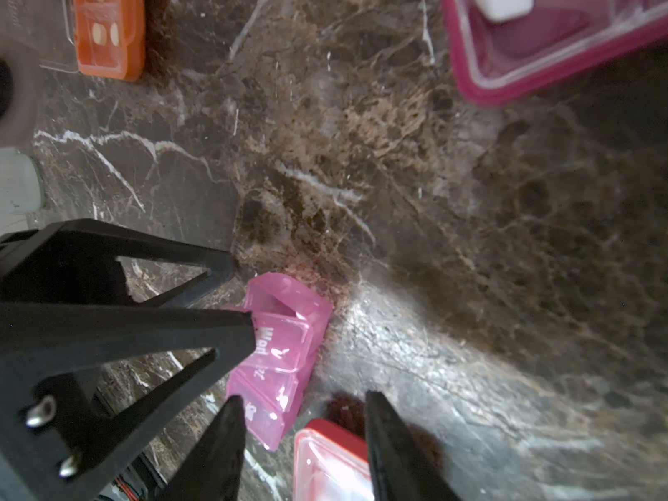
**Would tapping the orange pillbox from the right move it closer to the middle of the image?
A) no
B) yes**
A

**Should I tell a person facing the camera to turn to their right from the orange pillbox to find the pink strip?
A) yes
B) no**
B

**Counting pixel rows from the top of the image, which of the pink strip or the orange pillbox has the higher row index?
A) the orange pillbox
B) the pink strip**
B

